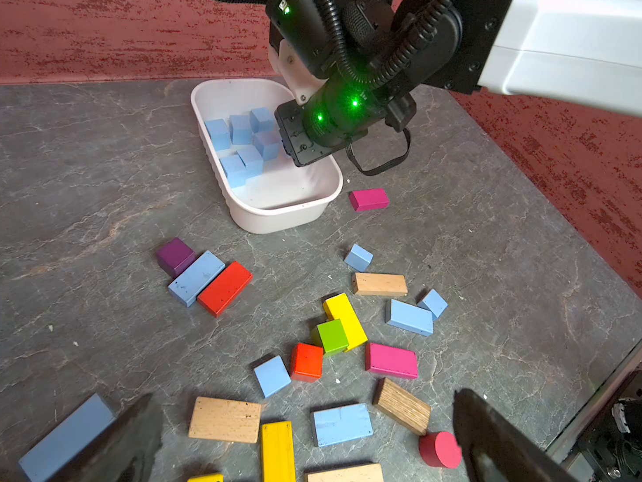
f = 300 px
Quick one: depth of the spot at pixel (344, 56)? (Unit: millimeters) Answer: around 229 mm
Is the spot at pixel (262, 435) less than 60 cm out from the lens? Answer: yes
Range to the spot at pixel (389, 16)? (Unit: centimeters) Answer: around 22.6 cm
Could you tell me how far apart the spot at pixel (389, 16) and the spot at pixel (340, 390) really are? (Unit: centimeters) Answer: around 33.6 cm
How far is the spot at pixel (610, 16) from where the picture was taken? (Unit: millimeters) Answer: around 166 mm
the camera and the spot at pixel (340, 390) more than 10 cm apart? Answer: yes
